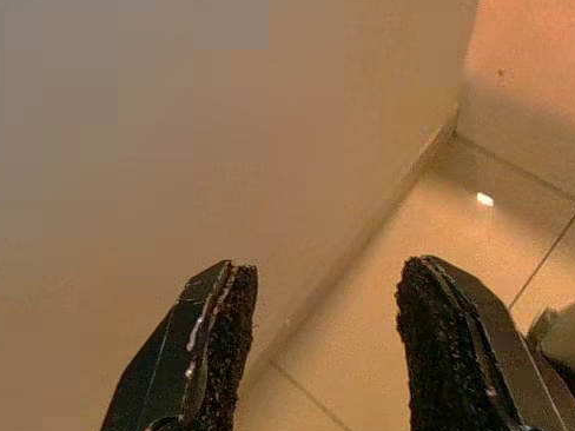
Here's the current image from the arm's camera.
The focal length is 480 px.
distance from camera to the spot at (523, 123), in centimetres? 89.6 cm.
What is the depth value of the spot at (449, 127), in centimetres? Roughly 91.4 cm.
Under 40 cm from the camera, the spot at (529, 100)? No
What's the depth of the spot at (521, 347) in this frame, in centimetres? Estimated at 7.3 cm.
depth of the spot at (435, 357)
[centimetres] Roughly 8.5 cm from the viewpoint.
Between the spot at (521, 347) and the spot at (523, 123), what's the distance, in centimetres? Somewhere around 93.4 cm.
